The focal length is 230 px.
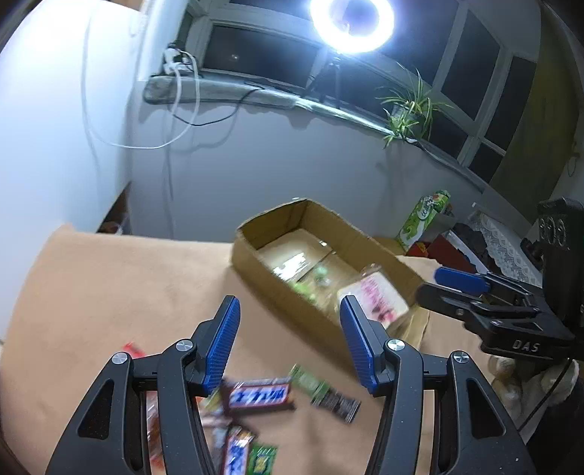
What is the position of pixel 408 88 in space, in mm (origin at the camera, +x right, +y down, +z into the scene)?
(817, -1045, 1213)

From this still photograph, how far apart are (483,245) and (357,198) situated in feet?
2.582

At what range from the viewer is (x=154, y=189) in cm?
63.7

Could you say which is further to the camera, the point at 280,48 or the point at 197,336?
the point at 280,48

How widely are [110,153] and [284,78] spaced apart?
1103mm

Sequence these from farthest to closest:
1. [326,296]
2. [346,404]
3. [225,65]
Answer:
[225,65]
[326,296]
[346,404]

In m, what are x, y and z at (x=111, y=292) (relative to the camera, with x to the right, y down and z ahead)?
(-0.217, 0.065, 0.210)

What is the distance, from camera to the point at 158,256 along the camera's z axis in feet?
0.902

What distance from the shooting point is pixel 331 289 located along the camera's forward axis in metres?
0.327

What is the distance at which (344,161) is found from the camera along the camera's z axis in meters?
0.715

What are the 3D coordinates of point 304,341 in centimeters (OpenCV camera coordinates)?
(1.5, 12.2, 25.3)

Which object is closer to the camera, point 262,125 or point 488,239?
point 262,125

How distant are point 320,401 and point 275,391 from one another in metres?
0.055

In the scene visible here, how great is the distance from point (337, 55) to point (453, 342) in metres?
0.804

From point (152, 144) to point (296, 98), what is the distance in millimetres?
434

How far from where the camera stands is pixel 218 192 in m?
0.701

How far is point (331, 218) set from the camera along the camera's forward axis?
1.227 feet

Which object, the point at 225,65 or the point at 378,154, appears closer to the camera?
the point at 378,154

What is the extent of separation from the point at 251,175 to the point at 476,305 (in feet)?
2.202

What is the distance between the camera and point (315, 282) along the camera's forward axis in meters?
0.328

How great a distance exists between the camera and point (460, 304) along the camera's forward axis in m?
0.117

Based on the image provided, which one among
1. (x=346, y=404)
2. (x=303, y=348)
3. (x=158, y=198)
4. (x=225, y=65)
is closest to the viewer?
(x=346, y=404)

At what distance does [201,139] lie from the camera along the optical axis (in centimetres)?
58.0
